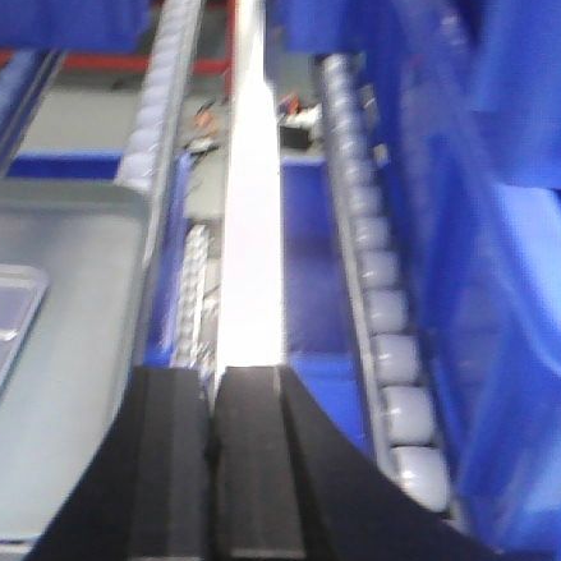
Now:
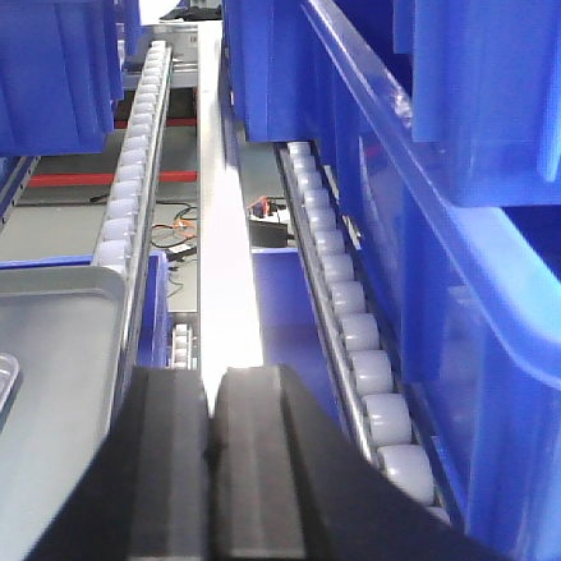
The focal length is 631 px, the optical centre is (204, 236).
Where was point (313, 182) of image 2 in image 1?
[350, 102]
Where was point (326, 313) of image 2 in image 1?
[347, 246]
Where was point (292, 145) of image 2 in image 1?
[331, 58]
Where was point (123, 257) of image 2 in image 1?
[149, 172]
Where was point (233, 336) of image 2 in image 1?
[255, 267]
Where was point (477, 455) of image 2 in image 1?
[484, 418]
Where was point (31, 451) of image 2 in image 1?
[56, 365]
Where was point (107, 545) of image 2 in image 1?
on the gripper
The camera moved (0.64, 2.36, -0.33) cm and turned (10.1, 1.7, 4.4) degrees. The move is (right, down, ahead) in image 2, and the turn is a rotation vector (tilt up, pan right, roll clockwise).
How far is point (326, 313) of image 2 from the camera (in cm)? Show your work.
Match in image 1: (347, 246)
Lens distortion: small
With the camera's turn undone = (347, 246) rotated by (-10.1, -1.7, -4.4) degrees = (334, 348)
Disparity in y = 348 - 313 = 35 px
Pixels from centre = 348 - 236 = 112 px
Depth = (focal length * move down - pixels from centre * move ahead) / disparity = (631 * 2.36 - 112 * (-0.33)) / 35 = (1489.16 - (-36.96)) / 35 = 1526.12 / 35 = 43.6 cm
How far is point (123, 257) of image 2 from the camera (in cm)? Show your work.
Match in image 1: (149, 172)
Lens distortion: small
With the camera's turn undone = (149, 172) rotated by (-10.1, -1.7, -4.4) degrees = (130, 289)
Disparity in y = 289 - 257 = 32 px
Pixels from centre = 289 - 236 = 53 px
Depth = (focal length * move down - pixels from centre * move ahead) / disparity = (631 * 2.36 - 53 * (-0.33)) / 32 = (1489.16 - (-17.49)) / 32 = 1506.65 / 32 = 47.1 cm
